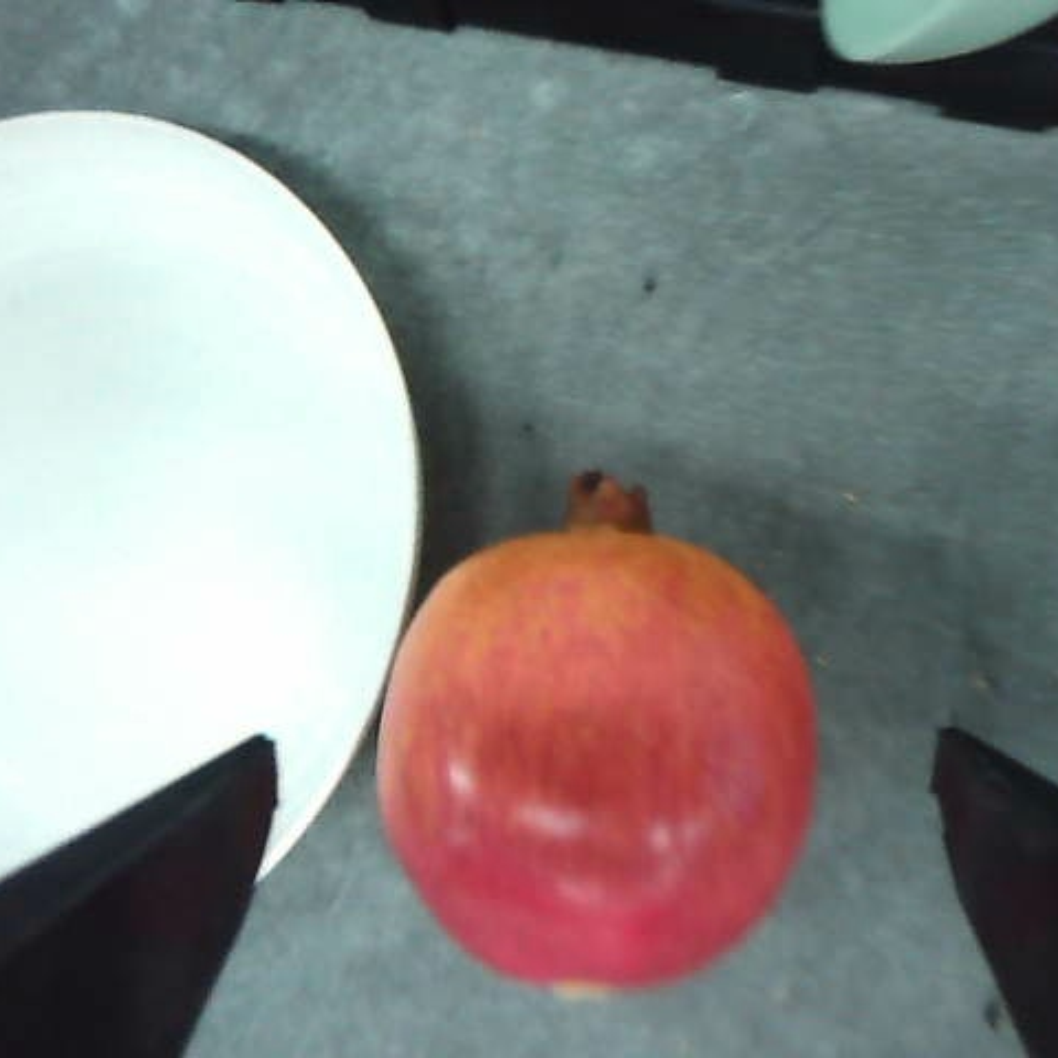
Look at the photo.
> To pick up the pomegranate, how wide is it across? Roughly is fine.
7 cm
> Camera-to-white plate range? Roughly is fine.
25 cm
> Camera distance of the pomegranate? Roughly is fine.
14 cm
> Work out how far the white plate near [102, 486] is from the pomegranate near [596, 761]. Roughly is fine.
17 cm
